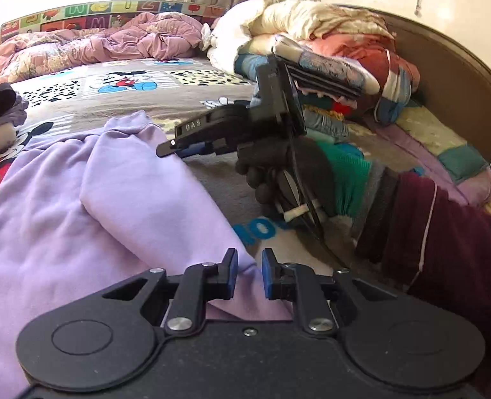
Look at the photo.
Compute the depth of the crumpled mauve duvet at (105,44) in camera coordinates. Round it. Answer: roughly 94 centimetres
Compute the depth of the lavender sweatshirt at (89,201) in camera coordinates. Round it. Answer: roughly 17 centimetres
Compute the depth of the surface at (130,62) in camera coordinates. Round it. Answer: roughly 77 centimetres
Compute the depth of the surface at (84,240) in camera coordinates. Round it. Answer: roughly 16 centimetres
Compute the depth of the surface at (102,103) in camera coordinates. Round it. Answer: roughly 40 centimetres
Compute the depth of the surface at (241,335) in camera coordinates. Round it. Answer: roughly 6 centimetres
